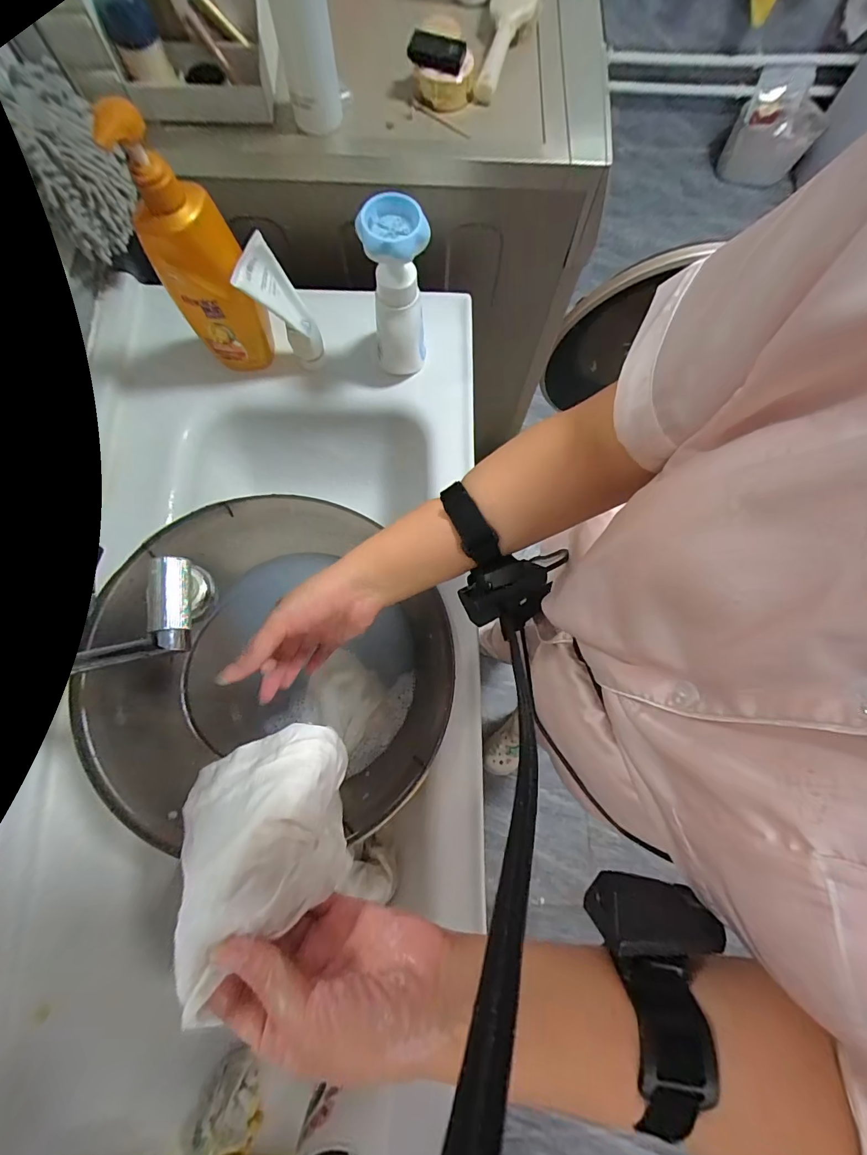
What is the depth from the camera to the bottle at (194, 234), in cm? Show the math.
Edges: (104, 97), (260, 370)
Actual size across the line of sight ≈ 32.8 cm
Size in pixels = √((260 − 104)² + (370 − 97)²) = 314 px
Focal length ≈ 430 px
Distance = focal length × actual size ÷ size in pixels = 430 × 32.8 ÷ 314 = 44.9 cm
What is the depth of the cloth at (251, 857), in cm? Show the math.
Edges: (232, 751), (215, 1025)
Actual size across the line of sight ≈ 16.3 cm
Size in pixels = √((232 − 215)² + (1025 − 751)²) = 275 px
Distance = focal length × actual size ÷ size in pixels = 430 × 16.3 ÷ 275 = 25.5 cm
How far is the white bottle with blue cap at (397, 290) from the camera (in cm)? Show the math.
Edges: (384, 192), (418, 372)
Actual size across the line of sight ≈ 21.7 cm
Size in pixels = √((418 − 384)² + (372 − 192)²) = 183 px
Distance = focal length × actual size ÷ size in pixels = 430 × 21.7 ÷ 183 = 51.0 cm
